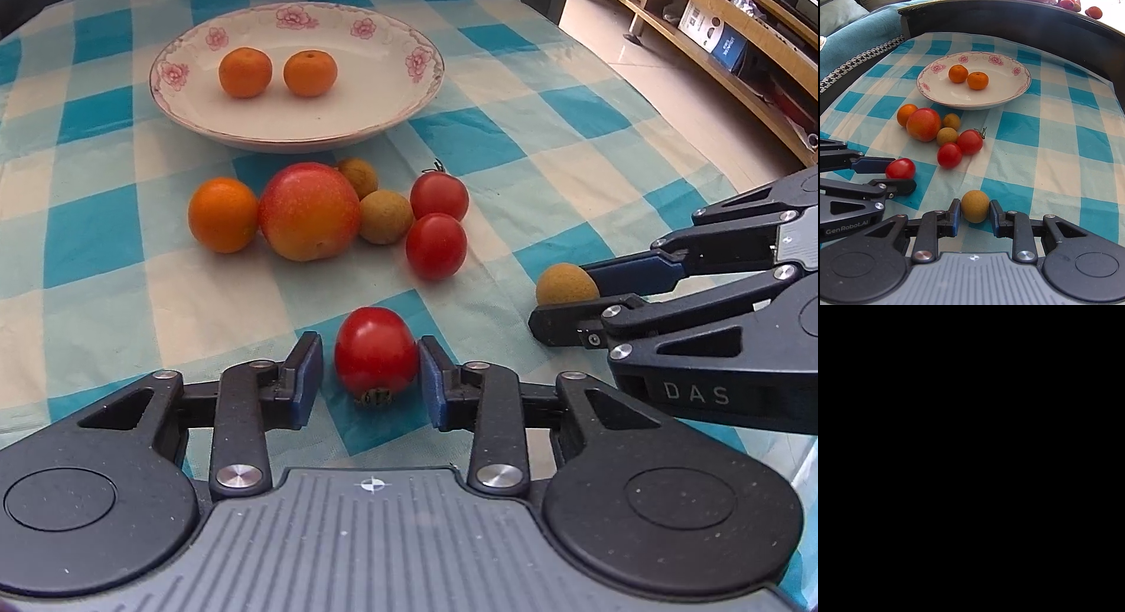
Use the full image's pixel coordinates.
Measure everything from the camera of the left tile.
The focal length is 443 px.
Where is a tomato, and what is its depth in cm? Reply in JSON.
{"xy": [376, 349], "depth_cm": 13.9}
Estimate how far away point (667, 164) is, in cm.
26.6
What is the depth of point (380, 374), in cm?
13.8
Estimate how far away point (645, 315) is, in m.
0.12
